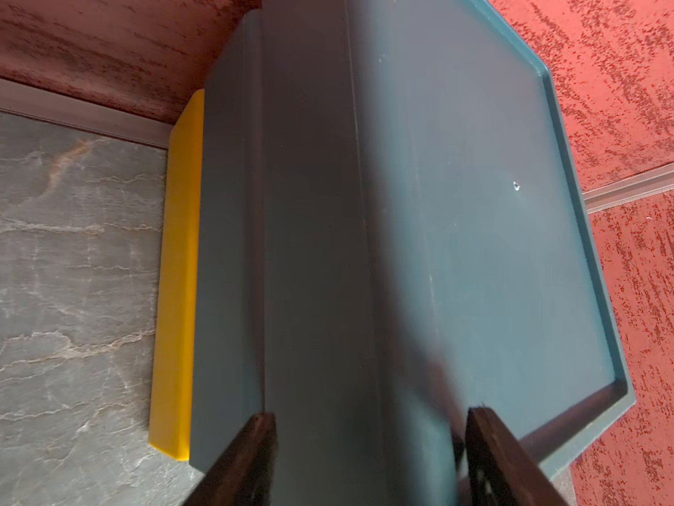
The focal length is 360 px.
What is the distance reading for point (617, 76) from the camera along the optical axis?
0.292m

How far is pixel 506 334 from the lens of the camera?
0.388ft

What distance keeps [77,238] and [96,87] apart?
0.352ft

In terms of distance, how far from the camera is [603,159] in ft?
1.564

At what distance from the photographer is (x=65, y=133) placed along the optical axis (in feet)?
0.830

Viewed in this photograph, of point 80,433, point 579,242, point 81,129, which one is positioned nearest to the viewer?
point 579,242

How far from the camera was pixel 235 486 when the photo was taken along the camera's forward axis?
7.5 cm

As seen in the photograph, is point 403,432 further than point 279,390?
No

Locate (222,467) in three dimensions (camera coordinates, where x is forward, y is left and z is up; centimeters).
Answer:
(7.9, 2.3, -4.1)

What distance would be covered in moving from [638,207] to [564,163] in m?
0.534

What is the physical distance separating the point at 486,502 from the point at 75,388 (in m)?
0.240

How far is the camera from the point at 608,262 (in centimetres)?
60.5

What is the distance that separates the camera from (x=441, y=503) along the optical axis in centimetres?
7.9

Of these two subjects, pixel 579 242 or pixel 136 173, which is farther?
pixel 136 173

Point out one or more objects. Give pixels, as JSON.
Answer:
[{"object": "yellow strip", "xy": [177, 267]}]

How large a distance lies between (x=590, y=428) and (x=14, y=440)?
0.930 ft

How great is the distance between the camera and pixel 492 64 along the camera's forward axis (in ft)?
0.529

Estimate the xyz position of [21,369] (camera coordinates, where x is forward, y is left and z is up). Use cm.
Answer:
(22.1, 17.3, -5.9)
